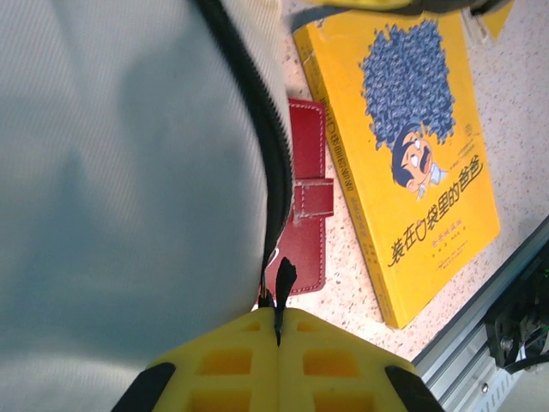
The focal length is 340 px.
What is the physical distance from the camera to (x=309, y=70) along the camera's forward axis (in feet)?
0.61

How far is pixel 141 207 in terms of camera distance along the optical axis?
0.12 meters

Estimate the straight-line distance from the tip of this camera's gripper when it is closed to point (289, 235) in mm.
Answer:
82

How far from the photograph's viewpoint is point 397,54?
0.21 meters

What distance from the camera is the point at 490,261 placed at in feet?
1.09

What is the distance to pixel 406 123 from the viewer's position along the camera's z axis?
22.3 centimetres

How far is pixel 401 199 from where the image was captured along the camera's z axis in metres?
0.23

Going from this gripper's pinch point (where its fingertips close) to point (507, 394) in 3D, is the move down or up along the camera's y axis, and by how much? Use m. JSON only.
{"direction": "down", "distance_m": 0.180}

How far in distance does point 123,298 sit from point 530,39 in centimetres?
43.9

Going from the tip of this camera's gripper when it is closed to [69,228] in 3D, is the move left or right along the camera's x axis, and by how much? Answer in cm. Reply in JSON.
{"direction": "left", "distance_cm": 7.3}

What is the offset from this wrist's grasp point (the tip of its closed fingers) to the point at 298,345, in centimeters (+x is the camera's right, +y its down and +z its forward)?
(0.4, -0.5, -2.2)

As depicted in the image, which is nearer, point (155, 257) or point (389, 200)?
point (155, 257)

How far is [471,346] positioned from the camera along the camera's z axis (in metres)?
0.33

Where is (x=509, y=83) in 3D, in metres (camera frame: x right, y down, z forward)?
(0.231, -0.120, 0.324)

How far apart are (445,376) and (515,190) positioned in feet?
0.67

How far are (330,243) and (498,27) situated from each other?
0.22 metres

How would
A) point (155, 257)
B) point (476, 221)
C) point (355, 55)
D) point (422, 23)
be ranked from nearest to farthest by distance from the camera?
point (155, 257) < point (355, 55) < point (422, 23) < point (476, 221)

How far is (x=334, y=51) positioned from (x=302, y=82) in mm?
24

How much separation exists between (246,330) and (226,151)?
0.241 feet

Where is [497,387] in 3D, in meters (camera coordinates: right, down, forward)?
(0.243, 0.199, 0.361)

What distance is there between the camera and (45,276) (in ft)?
0.37

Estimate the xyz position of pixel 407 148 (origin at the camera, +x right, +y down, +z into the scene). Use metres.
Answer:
(0.090, -0.038, 0.225)

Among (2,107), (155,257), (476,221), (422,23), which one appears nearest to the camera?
(2,107)

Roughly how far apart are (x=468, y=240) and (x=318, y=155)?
17.5 cm

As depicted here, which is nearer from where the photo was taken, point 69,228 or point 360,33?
point 69,228

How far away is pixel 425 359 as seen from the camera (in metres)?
0.28

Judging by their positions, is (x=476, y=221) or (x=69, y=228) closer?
(x=69, y=228)
